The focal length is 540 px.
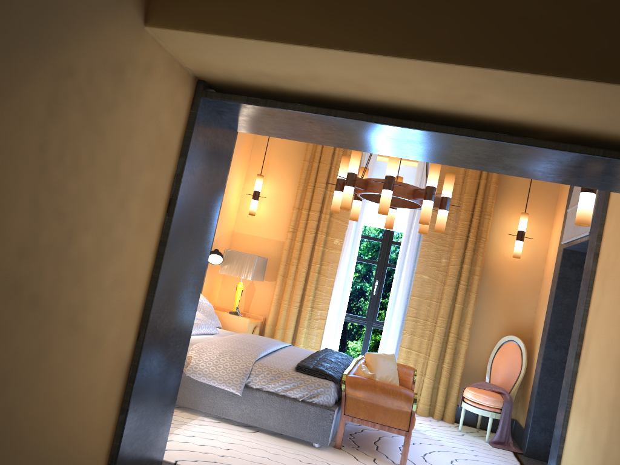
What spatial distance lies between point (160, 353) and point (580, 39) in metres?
2.40

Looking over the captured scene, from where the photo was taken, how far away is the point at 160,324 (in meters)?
2.82

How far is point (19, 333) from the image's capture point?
1.87m

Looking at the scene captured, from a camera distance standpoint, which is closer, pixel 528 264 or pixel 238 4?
pixel 238 4

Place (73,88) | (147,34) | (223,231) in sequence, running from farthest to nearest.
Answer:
1. (223,231)
2. (147,34)
3. (73,88)

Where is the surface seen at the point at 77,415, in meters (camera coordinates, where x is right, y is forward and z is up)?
(-1.00, 2.31, -0.74)

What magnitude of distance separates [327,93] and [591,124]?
1.16 metres

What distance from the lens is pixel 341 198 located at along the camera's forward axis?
4.95m

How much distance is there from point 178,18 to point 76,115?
62 centimetres

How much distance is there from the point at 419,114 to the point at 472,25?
0.63m

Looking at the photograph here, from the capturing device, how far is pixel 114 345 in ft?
8.15

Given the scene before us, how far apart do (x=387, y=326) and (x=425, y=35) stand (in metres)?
4.91

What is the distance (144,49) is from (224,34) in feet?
1.22

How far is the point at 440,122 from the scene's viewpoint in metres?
2.63

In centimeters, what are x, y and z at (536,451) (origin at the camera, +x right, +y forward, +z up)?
(229, 543, -211)

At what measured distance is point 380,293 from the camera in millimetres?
6931

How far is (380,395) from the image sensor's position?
4275 mm

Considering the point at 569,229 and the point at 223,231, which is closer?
the point at 569,229

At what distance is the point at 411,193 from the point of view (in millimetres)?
4602

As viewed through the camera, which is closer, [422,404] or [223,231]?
[422,404]

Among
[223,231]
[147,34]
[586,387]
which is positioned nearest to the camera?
[147,34]

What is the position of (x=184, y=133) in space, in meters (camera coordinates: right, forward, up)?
(-0.64, 2.74, 0.56)

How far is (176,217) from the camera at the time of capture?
2751 millimetres
